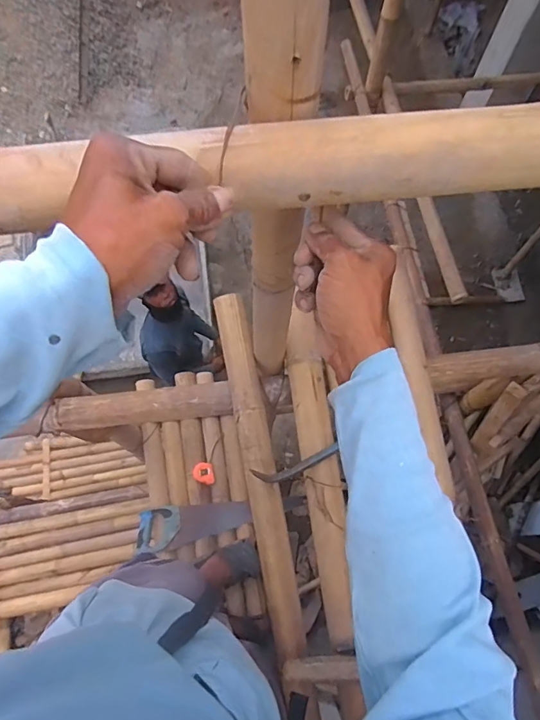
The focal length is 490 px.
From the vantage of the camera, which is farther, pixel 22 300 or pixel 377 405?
pixel 377 405

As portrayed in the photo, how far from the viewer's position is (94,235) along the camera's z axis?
25.7 cm

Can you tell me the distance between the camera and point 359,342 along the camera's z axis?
0.357m

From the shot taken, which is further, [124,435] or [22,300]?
[124,435]

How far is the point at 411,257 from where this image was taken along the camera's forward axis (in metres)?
1.768

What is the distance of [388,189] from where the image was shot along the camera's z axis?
1.203ft

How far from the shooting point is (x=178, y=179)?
0.309 m

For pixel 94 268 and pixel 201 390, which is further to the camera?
pixel 201 390

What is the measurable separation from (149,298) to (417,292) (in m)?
1.201

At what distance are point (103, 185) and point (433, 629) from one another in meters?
0.331

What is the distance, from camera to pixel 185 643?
467mm

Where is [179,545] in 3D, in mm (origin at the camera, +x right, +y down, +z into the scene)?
(-264, 545, 1411)

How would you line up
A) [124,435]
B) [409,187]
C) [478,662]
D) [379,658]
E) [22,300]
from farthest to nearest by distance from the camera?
1. [124,435]
2. [409,187]
3. [379,658]
4. [478,662]
5. [22,300]

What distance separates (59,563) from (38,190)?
2185 mm

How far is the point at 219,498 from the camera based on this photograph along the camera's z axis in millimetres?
1459

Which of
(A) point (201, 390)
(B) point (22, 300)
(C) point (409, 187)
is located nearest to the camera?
(B) point (22, 300)

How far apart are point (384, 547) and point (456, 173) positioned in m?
0.277

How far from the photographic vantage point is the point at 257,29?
321mm

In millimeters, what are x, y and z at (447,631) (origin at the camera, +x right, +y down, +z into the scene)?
(113, 174, 302)

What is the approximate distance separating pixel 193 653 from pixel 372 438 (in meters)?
0.292

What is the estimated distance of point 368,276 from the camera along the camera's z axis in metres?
0.362

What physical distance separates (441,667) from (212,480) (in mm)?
1204

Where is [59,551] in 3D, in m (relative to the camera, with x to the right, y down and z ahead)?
(-0.928, 0.849, 2.145)
